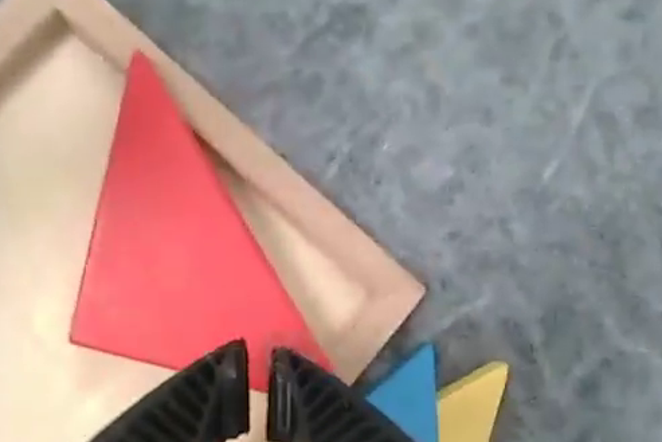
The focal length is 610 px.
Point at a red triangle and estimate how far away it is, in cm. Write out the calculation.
Position in the image: (176, 258)
Endpoints: (77, 299), (237, 207)
Size in the image = sqrt((237 - 77)**2 + (299 - 207)**2) = 185 px
True size ~ 4.2 cm
Depth = focal length * true size / size in the image = 610 * 4.2 / 185 = 13.8 cm
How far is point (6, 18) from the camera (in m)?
0.14
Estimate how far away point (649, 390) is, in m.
0.17
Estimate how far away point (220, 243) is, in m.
0.14
